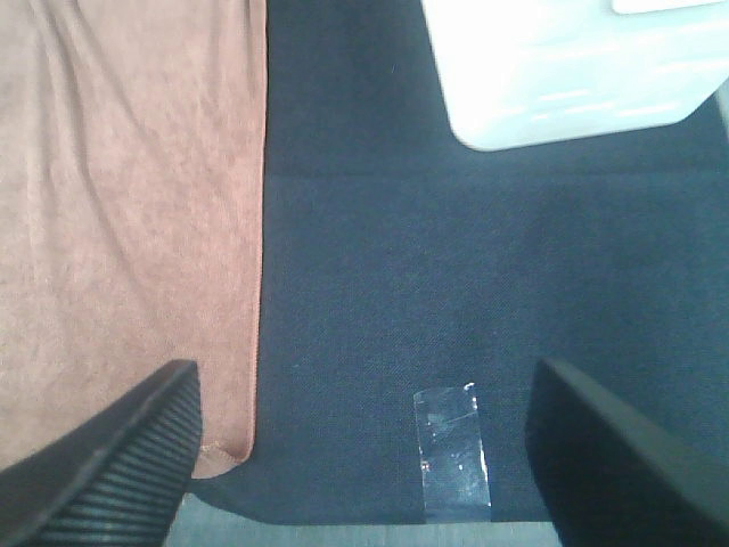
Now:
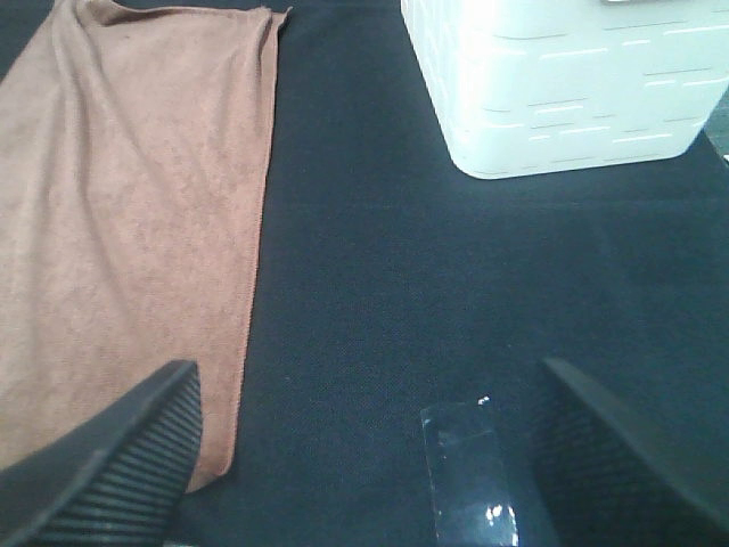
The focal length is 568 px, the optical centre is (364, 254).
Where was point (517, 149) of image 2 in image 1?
[516, 126]
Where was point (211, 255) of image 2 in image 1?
[217, 239]
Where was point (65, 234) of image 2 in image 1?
[75, 217]
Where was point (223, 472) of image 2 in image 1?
[245, 456]
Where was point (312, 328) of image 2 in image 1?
[317, 316]
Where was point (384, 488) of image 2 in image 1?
[383, 465]
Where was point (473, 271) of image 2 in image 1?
[466, 254]
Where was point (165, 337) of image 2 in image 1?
[184, 326]
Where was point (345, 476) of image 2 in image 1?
[350, 455]
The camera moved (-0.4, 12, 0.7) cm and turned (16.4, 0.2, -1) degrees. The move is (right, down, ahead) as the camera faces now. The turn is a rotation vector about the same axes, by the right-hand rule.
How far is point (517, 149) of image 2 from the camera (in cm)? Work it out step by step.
Same point in image 1: (516, 126)
Lens distortion: small
Without the rotation = (516, 126) rotated by (-16.4, -0.2, 1) degrees = (511, 293)
Disparity in y = 293 - 149 = 144 px
Pixels from centre = 293 - 254 = 39 px
Depth = (focal length × move down - pixels from centre × move ahead) / disparity = (568 × 12 - 39 × 0.7) / 144 = (6816 - 27.3) / 144 = 6788.7 / 144 = 47.1 cm
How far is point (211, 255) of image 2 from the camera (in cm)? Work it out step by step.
Same point in image 1: (217, 239)
Lens distortion: small
Without the rotation = (217, 239) rotated by (-16.4, -0.2, 1) degrees = (209, 402)
Disparity in y = 402 - 255 = 147 px
Pixels from centre = 402 - 254 = 148 px
Depth = (focal length × move down - pixels from centre × move ahead) / disparity = (568 × 12 - 148 × 0.7) / 147 = (6816 - 103.6) / 147 = 6712.4 / 147 = 45.7 cm
